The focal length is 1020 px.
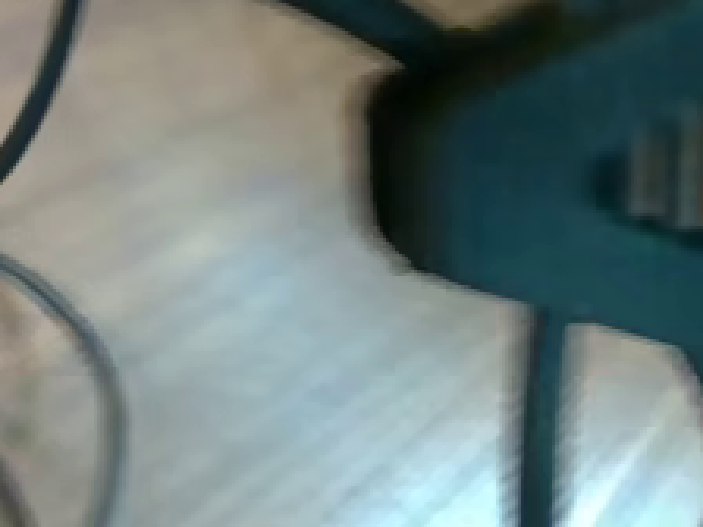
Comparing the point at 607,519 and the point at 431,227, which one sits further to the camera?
the point at 607,519

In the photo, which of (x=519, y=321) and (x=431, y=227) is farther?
(x=519, y=321)

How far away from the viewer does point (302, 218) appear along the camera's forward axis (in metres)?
0.488

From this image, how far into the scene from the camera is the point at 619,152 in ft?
0.275

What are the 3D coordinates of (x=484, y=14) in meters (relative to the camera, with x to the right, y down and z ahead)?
(0.079, -0.144, 0.596)

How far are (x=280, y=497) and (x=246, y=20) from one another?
0.724 ft

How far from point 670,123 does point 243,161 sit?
15.73 inches

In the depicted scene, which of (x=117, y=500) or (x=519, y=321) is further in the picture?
(x=519, y=321)

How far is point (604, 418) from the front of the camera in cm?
58.0

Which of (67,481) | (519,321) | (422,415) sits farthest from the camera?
(519,321)

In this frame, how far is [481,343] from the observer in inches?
21.11

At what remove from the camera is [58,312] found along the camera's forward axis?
41.0cm

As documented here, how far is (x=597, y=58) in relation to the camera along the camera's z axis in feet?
0.266

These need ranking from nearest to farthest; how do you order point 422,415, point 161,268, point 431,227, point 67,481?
point 431,227 < point 67,481 < point 161,268 < point 422,415

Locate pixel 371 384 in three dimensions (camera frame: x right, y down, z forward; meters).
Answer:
(0.011, 0.058, 0.489)

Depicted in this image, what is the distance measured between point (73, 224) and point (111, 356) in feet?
0.177

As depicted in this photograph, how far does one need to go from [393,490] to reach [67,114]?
219mm

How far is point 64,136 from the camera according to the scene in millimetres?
430

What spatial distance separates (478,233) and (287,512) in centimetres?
38.0

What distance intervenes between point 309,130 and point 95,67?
0.103m

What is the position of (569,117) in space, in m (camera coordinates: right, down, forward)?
(0.018, -0.012, 0.082)

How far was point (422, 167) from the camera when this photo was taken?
84mm

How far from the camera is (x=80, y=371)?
40.9 centimetres
